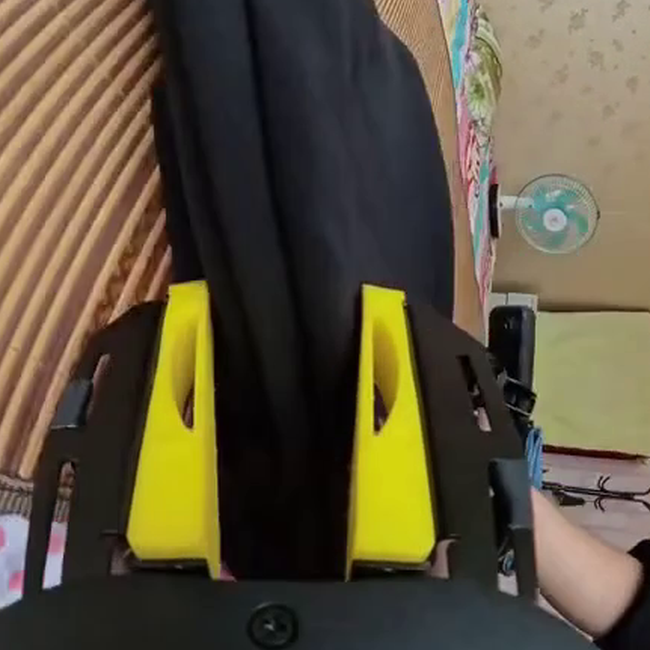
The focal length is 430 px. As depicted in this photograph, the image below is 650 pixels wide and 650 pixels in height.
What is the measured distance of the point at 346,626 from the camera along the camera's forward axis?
0.049 metres

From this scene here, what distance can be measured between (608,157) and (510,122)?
0.498m

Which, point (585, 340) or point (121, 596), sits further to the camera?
point (585, 340)

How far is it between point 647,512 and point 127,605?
3.286 meters

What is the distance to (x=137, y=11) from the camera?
0.128 m

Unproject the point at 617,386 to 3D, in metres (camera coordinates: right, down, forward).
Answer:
(1.886, 0.419, 2.386)

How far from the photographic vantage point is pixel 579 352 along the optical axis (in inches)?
101.11

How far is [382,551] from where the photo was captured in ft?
0.217

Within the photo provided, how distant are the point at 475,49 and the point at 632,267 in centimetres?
178.6

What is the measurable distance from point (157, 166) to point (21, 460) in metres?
0.121

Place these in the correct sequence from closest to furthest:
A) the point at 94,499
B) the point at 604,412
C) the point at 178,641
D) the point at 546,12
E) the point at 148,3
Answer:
1. the point at 178,641
2. the point at 94,499
3. the point at 148,3
4. the point at 546,12
5. the point at 604,412

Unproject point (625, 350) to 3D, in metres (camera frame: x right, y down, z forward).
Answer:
(1.997, 0.197, 2.452)

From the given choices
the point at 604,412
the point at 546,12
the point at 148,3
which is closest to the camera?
the point at 148,3

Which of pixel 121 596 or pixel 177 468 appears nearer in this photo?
pixel 121 596

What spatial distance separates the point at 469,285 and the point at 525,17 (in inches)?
39.83

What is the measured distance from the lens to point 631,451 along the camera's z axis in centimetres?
221.8

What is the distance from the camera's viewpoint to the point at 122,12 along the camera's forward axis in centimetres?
12.2

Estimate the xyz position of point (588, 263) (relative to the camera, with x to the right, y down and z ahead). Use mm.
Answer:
(1581, -343, 2265)

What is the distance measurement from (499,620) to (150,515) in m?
0.058

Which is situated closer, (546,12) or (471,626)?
(471,626)

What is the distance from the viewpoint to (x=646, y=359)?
2.376m

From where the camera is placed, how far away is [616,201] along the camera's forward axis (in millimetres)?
1802

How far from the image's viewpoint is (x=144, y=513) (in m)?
0.067
